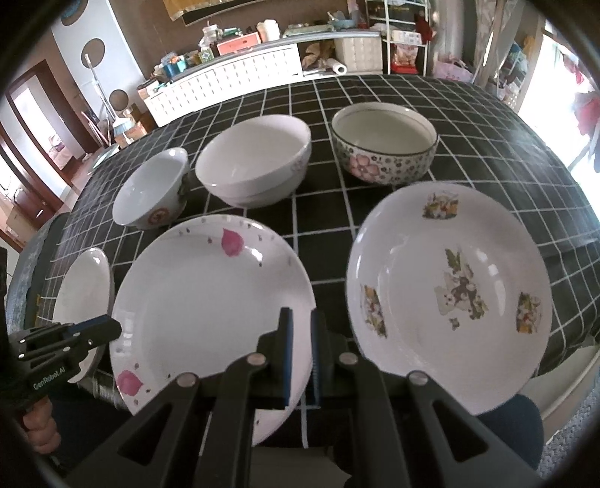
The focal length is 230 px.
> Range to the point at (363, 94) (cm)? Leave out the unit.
33.0
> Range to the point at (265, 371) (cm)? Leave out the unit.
7.3
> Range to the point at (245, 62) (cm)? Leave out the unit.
106.8
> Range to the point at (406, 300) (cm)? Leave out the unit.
15.1
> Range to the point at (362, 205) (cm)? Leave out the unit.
20.9
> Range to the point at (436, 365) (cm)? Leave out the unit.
12.3
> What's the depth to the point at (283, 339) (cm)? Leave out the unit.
8.9
